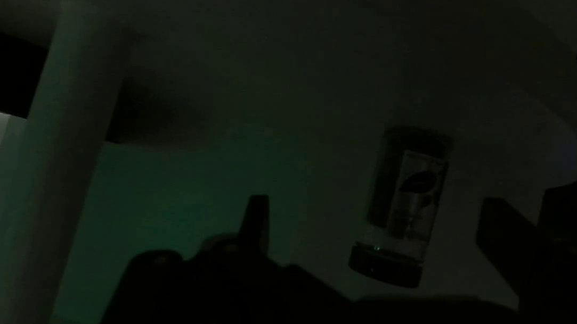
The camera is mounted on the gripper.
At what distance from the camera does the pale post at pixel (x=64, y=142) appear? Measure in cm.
17.2

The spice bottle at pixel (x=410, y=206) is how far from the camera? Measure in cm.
21.7

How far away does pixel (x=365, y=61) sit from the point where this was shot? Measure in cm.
14.9

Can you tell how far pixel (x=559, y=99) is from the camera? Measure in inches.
5.5

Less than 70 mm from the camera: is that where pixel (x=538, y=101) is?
No

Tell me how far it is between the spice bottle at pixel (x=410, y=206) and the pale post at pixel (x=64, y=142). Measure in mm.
174

